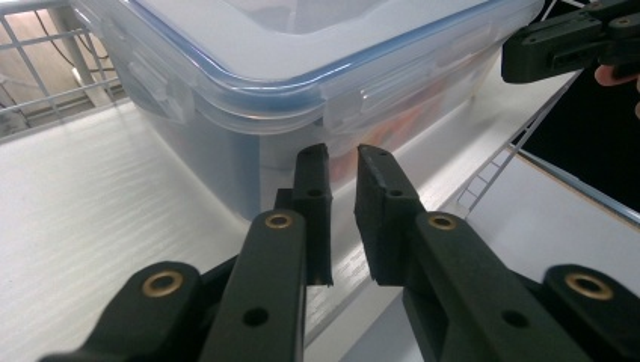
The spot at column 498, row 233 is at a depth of 0.398m.
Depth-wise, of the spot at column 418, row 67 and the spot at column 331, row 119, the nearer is the spot at column 331, row 119.
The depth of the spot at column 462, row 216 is 0.400m.
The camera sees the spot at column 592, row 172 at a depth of 1.286m.
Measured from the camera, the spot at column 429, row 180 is 0.159m away.
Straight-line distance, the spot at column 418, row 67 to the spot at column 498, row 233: 0.349m.
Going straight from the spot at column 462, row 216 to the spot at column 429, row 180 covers 0.274m.
